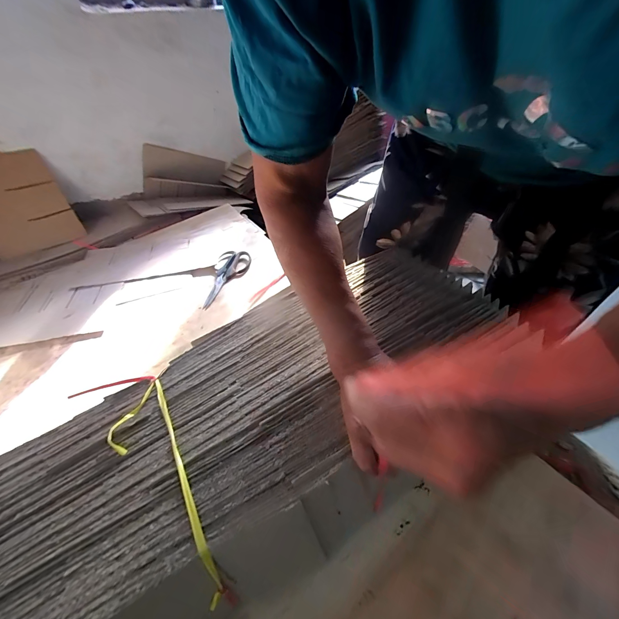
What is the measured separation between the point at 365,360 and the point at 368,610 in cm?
26.0

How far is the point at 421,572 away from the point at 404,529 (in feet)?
0.129

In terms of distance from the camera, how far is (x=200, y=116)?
0.990 metres

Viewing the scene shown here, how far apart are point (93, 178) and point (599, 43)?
1.074 m

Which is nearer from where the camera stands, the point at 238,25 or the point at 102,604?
the point at 238,25

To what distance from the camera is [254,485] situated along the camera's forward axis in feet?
0.896

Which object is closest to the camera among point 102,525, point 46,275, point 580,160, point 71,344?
point 580,160

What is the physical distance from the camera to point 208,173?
1.036 m

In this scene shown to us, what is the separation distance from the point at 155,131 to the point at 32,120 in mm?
298

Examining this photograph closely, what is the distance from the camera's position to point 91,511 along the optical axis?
0.269 meters

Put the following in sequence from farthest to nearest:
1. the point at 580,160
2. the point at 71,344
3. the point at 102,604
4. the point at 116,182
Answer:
the point at 116,182
the point at 71,344
the point at 102,604
the point at 580,160

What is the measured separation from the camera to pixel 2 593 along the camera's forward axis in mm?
234

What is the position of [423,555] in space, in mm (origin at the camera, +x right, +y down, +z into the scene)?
(130, 281, 329)

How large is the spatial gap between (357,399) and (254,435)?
17.9 cm

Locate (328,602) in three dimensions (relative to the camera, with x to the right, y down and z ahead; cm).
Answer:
(2.0, 31.1, 30.6)

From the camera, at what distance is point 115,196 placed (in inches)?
35.66

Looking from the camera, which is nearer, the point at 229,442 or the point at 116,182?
the point at 229,442

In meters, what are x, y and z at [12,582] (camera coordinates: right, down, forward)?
(-0.245, 0.225, 0.238)

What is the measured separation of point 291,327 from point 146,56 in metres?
0.979

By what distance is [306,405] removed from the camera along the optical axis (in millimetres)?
324

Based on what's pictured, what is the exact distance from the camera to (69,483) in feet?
0.945

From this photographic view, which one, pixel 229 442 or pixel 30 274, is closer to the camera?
pixel 229 442

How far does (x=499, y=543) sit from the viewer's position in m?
0.334
